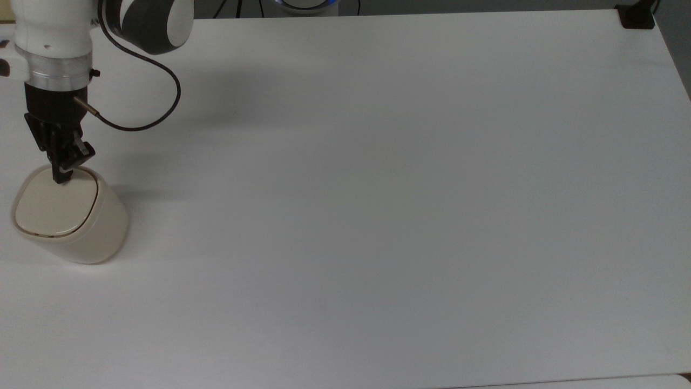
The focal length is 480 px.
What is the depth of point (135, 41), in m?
0.634
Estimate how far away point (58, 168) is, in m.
0.727
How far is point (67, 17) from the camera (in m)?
0.564
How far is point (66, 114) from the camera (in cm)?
64.7
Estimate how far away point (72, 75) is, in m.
0.613
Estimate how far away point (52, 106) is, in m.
0.633
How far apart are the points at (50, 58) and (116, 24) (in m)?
0.091
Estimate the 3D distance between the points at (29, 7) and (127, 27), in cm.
10.7
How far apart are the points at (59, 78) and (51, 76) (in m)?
0.008
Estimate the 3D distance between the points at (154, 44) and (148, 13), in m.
0.042
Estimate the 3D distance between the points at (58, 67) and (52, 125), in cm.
11.8
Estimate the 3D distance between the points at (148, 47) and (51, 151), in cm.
22.3
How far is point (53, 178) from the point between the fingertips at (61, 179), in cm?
1.3
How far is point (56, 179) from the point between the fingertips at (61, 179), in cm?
1.6
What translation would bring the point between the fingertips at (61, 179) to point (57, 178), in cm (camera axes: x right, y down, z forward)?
0.3, 0.0, -1.6
